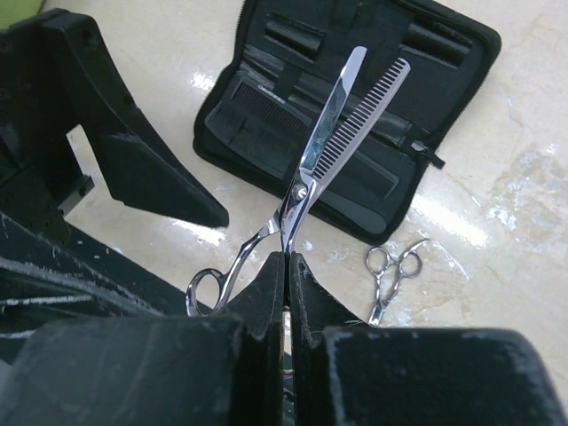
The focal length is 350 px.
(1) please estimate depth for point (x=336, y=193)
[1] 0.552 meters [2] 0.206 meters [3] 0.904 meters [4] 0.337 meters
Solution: 4
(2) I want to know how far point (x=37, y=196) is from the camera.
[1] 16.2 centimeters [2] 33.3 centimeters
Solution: 1
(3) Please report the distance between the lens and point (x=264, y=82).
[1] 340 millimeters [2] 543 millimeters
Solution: 1
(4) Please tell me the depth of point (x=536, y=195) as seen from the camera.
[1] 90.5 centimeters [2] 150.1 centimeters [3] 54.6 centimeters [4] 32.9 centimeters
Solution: 4
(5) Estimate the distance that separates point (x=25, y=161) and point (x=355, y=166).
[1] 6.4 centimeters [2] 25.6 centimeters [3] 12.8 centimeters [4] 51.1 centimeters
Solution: 2
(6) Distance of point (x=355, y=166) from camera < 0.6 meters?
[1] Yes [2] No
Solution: 1
